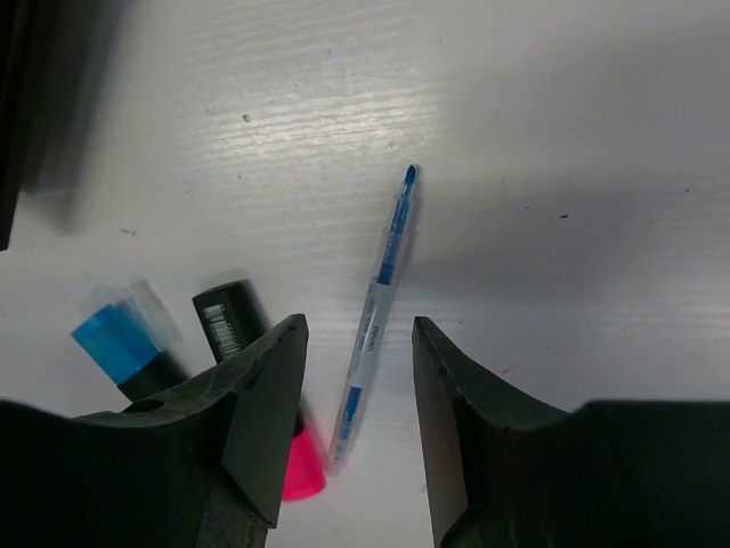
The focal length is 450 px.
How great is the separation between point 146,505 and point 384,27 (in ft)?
0.493

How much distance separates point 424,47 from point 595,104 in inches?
2.34

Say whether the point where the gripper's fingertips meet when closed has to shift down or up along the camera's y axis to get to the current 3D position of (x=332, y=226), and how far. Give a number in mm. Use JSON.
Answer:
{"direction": "up", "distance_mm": 36}

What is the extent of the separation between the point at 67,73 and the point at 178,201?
66 mm

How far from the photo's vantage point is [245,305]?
0.188m

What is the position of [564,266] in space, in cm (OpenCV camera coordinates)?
(6.9, -0.2, 16.3)

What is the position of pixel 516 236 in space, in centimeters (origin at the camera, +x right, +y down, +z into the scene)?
(5.2, -1.2, 16.3)

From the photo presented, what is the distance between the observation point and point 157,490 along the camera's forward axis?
57 millimetres

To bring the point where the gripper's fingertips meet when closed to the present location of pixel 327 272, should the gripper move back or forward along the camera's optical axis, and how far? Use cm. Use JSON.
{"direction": "forward", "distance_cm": 3.4}

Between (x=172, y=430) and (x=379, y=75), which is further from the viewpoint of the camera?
(x=379, y=75)

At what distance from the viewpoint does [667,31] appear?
0.135 metres

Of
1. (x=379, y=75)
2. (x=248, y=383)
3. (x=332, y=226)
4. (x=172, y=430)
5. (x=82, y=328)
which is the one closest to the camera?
(x=172, y=430)

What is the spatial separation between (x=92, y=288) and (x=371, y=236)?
138 millimetres

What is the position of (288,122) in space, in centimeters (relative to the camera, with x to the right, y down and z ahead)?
(-3.3, -5.5, 16.7)

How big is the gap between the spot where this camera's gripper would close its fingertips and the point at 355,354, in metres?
0.046

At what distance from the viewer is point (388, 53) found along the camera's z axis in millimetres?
153

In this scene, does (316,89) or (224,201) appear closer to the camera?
(316,89)

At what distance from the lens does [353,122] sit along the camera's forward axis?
0.163 m

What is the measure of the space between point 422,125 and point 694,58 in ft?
0.280

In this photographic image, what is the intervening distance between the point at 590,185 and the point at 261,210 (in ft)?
0.403

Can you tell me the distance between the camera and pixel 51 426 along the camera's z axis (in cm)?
3.9

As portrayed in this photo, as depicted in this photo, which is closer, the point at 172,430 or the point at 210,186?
the point at 172,430

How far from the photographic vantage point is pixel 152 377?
203mm

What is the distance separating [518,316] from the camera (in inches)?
6.80

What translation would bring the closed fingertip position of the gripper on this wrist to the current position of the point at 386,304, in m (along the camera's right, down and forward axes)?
(0.010, -0.006, 0.033)

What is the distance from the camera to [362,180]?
16.8 cm

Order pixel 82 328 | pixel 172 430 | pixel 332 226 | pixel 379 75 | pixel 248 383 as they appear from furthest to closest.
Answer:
pixel 82 328 > pixel 332 226 > pixel 379 75 > pixel 248 383 > pixel 172 430
